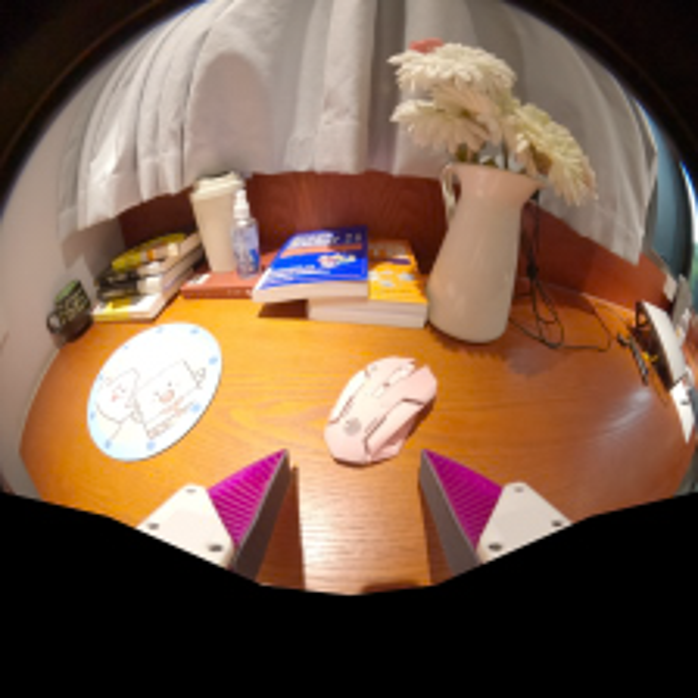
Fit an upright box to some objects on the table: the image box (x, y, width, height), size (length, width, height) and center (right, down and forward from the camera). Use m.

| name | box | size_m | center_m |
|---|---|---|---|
| pink computer mouse | [324, 358, 112, 106] | [0.112, 0.063, 0.038] | [0.028, 0.052, 0.229] |

